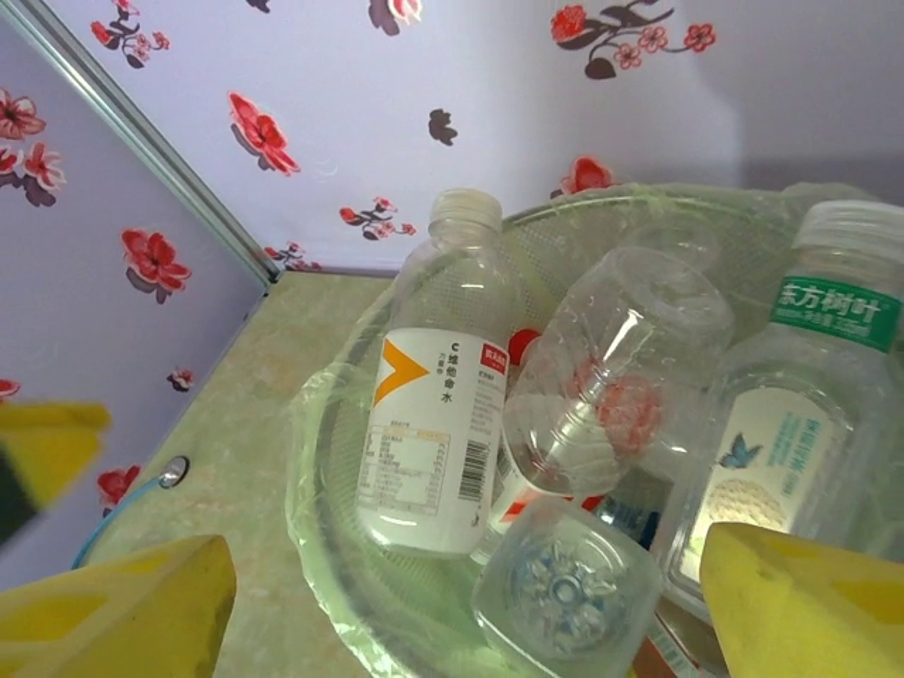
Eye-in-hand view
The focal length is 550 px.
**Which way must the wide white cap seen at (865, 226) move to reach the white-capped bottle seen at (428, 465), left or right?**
left

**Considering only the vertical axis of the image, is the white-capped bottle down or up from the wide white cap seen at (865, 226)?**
down

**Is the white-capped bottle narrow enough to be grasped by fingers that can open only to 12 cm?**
Yes.

